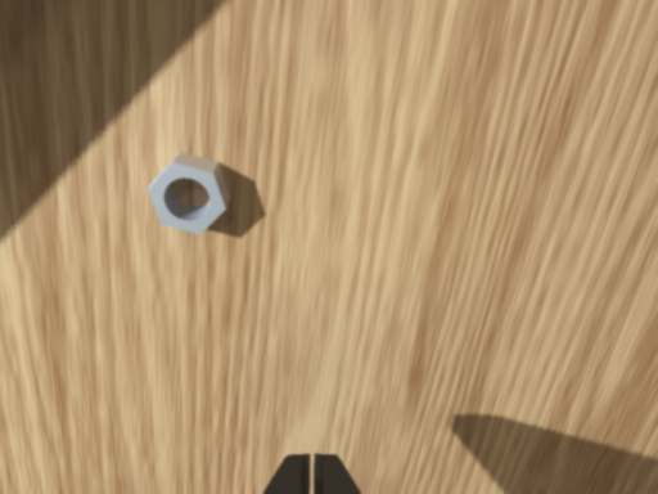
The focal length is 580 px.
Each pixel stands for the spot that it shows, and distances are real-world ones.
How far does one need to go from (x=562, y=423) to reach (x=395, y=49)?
10.0 centimetres

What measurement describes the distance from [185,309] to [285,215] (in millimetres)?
32

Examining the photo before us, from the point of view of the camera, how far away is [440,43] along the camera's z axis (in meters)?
0.104

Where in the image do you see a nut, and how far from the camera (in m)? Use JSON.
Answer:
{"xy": [181, 211], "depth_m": 0.113}

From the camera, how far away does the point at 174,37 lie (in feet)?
0.337

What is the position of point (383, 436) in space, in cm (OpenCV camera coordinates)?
(1.4, 4.7, 14.5)

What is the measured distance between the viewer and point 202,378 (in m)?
0.136

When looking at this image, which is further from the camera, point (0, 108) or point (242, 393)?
point (242, 393)

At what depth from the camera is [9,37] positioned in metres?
0.102

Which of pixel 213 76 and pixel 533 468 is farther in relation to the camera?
pixel 533 468

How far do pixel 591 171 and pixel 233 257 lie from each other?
2.94 inches

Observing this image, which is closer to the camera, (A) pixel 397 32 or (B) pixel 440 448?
(A) pixel 397 32

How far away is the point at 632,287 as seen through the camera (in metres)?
0.128

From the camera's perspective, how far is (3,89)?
10.6 centimetres

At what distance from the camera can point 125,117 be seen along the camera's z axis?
10.9cm

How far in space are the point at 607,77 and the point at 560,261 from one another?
3.8 cm

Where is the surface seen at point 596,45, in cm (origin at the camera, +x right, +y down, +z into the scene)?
(4.8, -3.6, 10.5)

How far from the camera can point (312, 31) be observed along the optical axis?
0.338 ft
